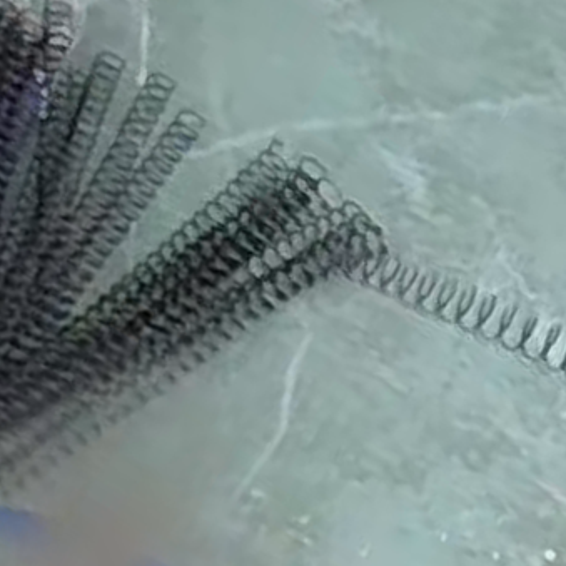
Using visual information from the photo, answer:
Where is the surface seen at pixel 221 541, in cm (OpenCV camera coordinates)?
(-2.0, 8.4, 42.7)

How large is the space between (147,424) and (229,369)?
0.114 feet

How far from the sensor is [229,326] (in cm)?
47.0

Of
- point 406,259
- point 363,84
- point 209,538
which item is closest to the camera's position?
point 209,538

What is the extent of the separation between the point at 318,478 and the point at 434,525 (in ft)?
0.14

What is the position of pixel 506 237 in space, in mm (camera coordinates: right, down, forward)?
(85, -17, 490)

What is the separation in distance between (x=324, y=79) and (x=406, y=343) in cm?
13.3

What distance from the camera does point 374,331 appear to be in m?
0.47

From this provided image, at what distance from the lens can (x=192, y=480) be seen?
441 millimetres

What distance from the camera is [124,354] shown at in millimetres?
461

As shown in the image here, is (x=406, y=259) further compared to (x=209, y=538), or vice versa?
(x=406, y=259)

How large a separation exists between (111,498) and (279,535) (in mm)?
58

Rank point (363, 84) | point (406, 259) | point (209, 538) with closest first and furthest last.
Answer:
point (209, 538), point (406, 259), point (363, 84)

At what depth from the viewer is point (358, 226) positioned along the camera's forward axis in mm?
491

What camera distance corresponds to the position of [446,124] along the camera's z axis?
52.2cm

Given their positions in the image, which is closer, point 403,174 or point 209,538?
point 209,538

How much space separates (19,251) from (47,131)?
59mm

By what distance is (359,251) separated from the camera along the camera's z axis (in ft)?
1.59

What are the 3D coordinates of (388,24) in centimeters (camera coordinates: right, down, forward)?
(4.5, -11.2, 55.7)

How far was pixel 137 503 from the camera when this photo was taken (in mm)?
437

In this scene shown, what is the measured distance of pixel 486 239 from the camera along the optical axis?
48.9 centimetres

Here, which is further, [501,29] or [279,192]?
[501,29]

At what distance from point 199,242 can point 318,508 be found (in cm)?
11.1
